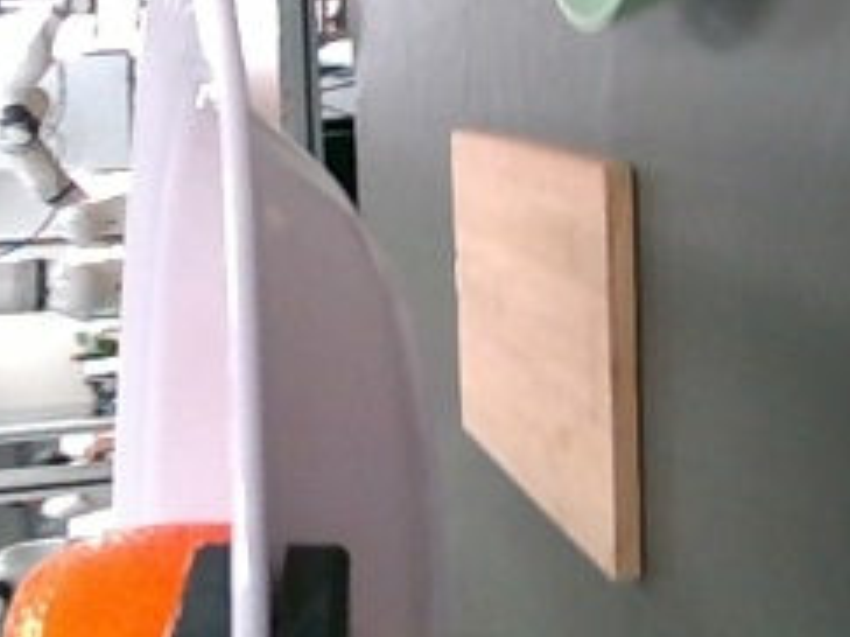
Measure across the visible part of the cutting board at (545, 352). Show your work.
Real size: about 24.2 cm
Edges: (542, 147), (549, 518)
Size in pixels = sqrt((549 - 542)^2 + (518 - 147)^2) = 371 px
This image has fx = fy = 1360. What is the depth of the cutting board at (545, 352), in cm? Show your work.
Distance from the camera = focal length * real size / size in pixels = 1360 * 24.2 / 371 = 88.7 cm
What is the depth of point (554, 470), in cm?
85.8
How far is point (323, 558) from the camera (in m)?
0.156
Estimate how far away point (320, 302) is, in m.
0.176
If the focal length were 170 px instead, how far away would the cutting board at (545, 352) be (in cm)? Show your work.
Distance from the camera = focal length * real size / size in pixels = 170 * 24.2 / 371 = 11.1 cm
